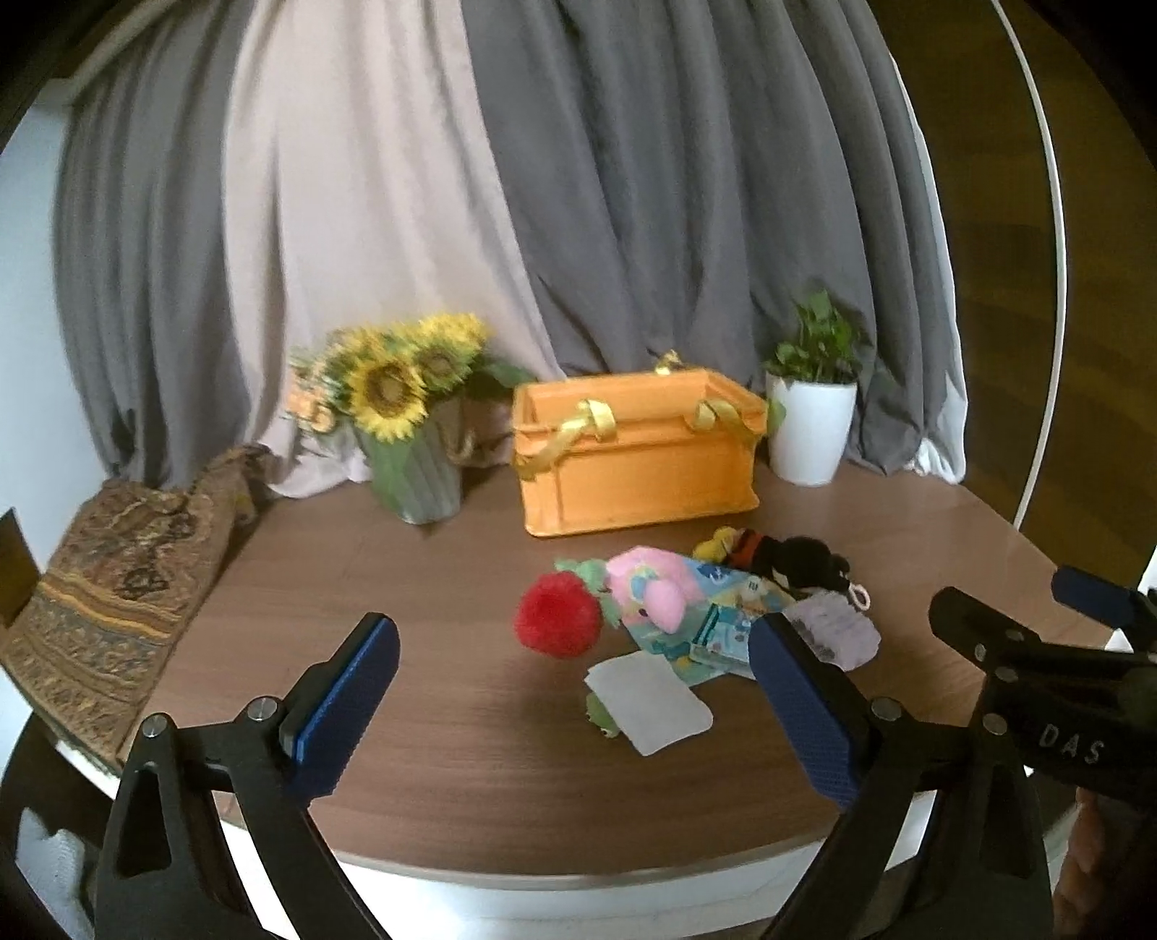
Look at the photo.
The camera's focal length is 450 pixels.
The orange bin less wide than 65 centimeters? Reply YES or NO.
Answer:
YES
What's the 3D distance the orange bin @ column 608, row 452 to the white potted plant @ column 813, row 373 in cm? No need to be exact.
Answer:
Approximately 34 centimeters.
